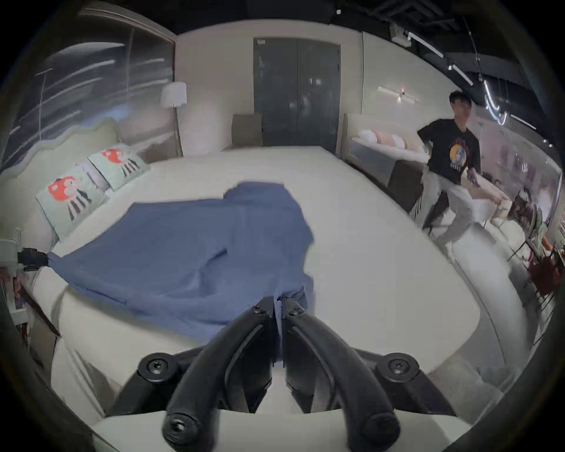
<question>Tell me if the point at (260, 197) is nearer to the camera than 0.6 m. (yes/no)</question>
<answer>Yes</answer>
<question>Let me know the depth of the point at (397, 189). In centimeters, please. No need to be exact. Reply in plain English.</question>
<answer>Seen from the camera, the point at (397, 189) lies at a depth of 145 cm.</answer>
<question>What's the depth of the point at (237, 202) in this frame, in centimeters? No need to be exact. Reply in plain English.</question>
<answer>In camera coordinates, the point at (237, 202) has a depth of 47 cm.</answer>
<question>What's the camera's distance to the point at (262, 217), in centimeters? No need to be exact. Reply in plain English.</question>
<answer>In this image, the depth of the point at (262, 217) is roughly 41 cm.</answer>
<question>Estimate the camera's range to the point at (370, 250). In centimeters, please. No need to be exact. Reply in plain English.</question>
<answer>In this image, the depth of the point at (370, 250) is roughly 32 cm.</answer>
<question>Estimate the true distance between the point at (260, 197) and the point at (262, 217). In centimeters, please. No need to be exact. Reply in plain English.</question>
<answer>Measured point to point, the point at (260, 197) and the point at (262, 217) are 10 cm apart.</answer>
